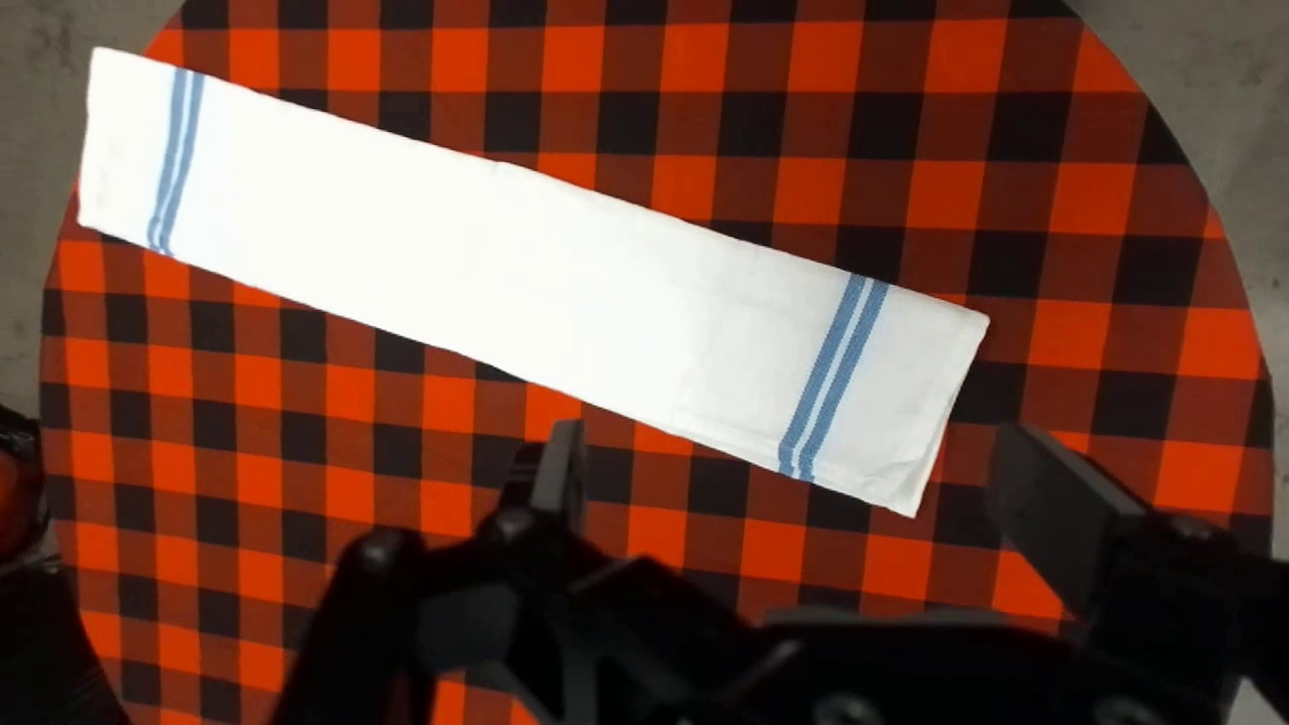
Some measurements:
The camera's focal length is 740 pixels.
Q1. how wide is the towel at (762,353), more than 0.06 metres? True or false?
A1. True

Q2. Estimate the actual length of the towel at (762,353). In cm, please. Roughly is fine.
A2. 67

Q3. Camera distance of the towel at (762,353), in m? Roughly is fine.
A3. 0.49

